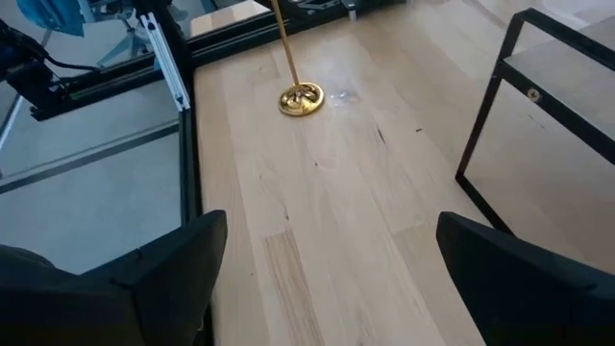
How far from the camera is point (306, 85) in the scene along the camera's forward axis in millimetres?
454

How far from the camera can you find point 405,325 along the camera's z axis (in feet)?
0.85

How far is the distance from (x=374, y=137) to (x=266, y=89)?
19.4 centimetres

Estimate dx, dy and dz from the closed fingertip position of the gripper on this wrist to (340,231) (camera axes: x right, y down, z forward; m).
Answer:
(0.026, 0.044, 0.212)

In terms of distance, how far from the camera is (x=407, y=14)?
0.52 meters

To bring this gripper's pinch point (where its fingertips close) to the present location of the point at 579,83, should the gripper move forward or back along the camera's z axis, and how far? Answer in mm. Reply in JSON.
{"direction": "forward", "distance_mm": 79}

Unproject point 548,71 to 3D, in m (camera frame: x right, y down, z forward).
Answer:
(0.157, -0.064, 0.199)

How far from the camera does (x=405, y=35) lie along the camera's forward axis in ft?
1.61

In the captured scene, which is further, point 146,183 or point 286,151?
point 146,183

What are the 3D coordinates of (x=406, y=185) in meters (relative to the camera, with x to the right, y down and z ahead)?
(0.110, 0.015, 0.338)

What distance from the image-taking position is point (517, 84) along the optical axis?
0.21m

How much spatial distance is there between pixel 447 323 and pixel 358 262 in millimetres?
87

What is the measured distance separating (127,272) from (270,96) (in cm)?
42.7

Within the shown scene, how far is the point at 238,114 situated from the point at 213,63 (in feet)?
0.51

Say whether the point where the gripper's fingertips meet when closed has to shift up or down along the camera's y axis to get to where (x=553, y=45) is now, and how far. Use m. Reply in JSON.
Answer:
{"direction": "up", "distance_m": 0.103}

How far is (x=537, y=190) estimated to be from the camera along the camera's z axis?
0.30 meters

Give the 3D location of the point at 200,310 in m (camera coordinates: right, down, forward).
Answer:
(-0.030, 0.039, 0.087)

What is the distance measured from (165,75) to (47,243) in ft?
4.80

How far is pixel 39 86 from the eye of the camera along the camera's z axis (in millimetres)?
522

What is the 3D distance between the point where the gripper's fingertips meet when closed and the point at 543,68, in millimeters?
191

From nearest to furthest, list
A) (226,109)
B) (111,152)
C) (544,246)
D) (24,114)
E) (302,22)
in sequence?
(544,246)
(226,109)
(302,22)
(111,152)
(24,114)

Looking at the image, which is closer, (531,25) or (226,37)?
(531,25)

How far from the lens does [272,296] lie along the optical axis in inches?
11.69

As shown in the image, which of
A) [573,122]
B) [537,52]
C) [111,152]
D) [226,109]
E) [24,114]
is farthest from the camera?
[24,114]

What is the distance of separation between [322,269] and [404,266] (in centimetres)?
7.7

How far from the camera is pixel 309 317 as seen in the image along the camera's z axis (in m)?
0.28

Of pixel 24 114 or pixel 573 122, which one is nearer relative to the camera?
pixel 573 122
